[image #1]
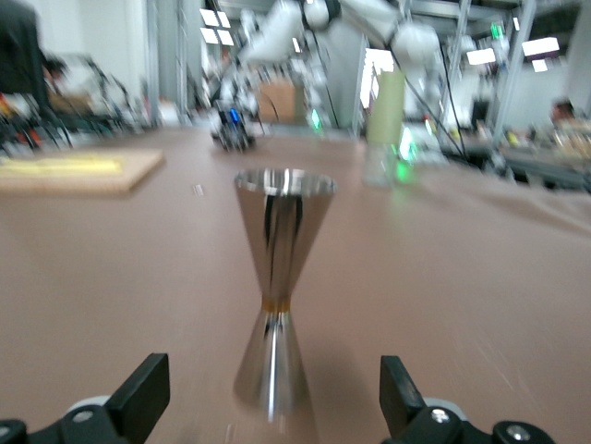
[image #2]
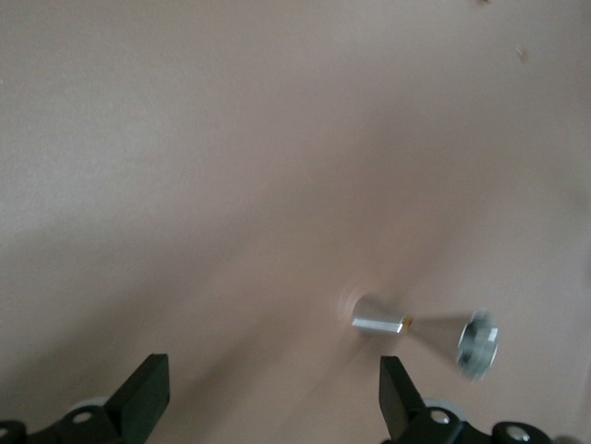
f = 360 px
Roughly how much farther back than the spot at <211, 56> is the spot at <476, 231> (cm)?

18.4cm

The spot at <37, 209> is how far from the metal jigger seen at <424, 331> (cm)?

28.0cm

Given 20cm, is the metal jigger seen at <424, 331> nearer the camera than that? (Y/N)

N

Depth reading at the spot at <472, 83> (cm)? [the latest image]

45.1cm

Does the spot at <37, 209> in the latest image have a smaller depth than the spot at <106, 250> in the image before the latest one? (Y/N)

Y

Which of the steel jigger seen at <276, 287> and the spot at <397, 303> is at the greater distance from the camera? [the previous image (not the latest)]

The spot at <397, 303>

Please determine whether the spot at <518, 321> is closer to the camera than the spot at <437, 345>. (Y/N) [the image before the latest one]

N

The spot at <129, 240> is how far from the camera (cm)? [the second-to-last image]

37.6cm

